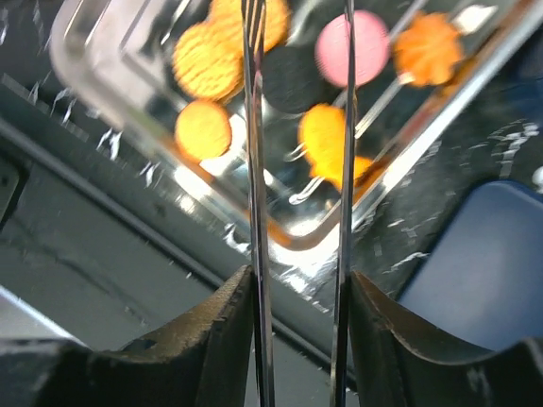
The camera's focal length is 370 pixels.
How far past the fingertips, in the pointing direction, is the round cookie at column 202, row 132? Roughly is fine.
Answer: 14 cm
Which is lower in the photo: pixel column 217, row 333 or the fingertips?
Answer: pixel column 217, row 333
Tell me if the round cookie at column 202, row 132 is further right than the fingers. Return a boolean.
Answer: false
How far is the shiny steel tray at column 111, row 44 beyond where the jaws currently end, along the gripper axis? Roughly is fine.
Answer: 20 cm
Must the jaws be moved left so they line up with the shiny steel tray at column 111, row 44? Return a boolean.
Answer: true
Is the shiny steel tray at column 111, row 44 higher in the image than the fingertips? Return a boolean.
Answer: true
